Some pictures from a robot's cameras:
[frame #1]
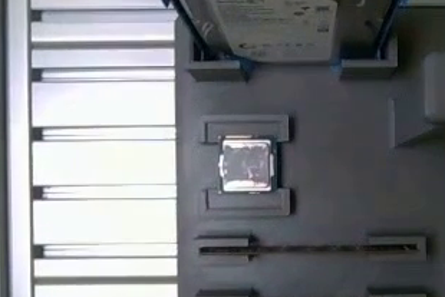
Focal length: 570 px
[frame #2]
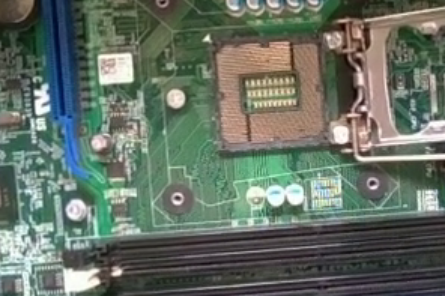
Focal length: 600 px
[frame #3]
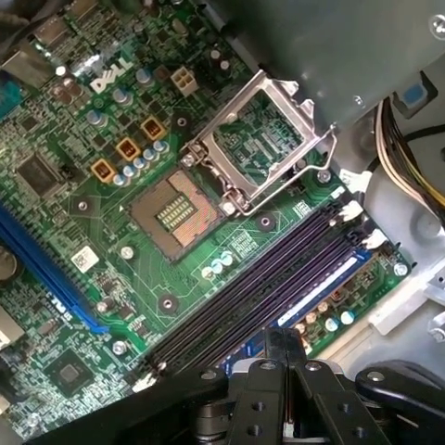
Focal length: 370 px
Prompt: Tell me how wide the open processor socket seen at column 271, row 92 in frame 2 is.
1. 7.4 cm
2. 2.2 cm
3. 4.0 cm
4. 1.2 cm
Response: 3

